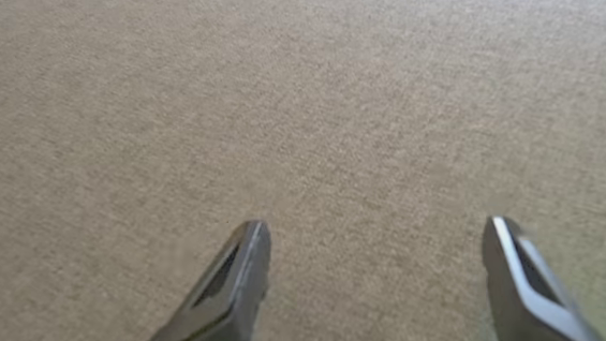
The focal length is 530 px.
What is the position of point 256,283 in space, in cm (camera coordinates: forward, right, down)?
(9.9, -0.8, 2.1)

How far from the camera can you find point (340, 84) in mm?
156

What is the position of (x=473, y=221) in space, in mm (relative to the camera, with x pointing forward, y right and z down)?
(113, 38, 11)

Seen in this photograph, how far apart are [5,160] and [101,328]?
0.069m

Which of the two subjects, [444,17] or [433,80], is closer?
[433,80]

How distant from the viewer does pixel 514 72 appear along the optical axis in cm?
14.9

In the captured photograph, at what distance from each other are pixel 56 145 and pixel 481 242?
4.66 inches

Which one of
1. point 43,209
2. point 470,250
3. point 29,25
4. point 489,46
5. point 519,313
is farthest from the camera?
point 29,25

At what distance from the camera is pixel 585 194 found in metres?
0.113

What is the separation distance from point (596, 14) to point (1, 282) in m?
0.188

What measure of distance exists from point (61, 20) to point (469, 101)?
157mm

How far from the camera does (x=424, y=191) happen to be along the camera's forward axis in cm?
12.1

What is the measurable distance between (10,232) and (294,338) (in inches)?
3.10

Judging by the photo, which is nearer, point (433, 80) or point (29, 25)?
point (433, 80)

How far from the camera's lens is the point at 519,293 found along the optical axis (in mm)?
80

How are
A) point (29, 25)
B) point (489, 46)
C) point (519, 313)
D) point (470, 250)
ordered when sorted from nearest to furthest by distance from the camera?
point (519, 313) < point (470, 250) < point (489, 46) < point (29, 25)

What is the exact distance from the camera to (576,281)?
0.099 meters

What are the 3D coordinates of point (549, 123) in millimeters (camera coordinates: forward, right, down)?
(132, 64, -12)

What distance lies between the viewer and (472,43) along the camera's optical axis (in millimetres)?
163

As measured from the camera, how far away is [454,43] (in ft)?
0.538

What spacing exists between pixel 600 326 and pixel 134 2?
196 mm

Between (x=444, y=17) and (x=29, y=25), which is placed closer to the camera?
(x=444, y=17)

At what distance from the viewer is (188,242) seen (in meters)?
0.124
